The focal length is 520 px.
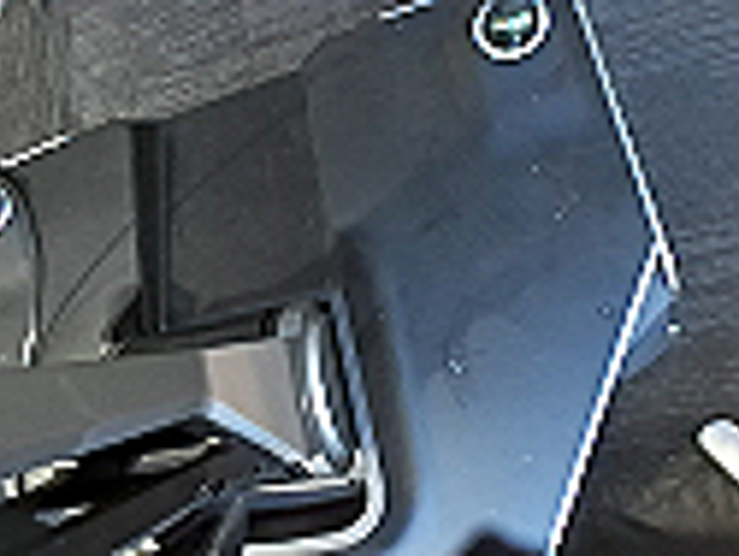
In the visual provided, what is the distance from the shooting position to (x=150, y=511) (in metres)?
0.204

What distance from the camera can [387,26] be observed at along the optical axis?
0.454 metres

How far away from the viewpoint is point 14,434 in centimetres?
13.9

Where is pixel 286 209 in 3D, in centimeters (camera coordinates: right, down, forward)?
(-7.8, -6.3, 47.6)

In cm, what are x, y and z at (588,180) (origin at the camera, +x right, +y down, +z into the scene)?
(15.8, -7.1, 39.2)

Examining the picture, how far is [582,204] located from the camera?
39.0 cm

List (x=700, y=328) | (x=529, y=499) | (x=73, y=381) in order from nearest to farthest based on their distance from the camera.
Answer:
(x=73, y=381)
(x=529, y=499)
(x=700, y=328)

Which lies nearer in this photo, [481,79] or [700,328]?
[481,79]

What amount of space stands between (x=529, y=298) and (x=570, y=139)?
124 millimetres

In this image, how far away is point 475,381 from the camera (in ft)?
1.257

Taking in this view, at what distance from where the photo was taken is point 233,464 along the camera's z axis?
0.870 feet

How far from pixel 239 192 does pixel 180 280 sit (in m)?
0.104

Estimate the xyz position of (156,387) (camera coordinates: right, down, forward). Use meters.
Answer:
(-0.089, 0.046, 0.208)

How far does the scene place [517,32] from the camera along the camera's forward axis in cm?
40.8

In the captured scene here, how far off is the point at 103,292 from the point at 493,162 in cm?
36.9

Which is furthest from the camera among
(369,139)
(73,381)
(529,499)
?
(369,139)

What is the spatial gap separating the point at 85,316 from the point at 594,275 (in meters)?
0.440

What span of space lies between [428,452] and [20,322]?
416 millimetres

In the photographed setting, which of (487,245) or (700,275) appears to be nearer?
(487,245)

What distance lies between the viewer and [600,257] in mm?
381

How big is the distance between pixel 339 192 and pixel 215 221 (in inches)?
5.46

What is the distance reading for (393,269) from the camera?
0.412 meters

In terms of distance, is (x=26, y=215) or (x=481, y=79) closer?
(x=481, y=79)
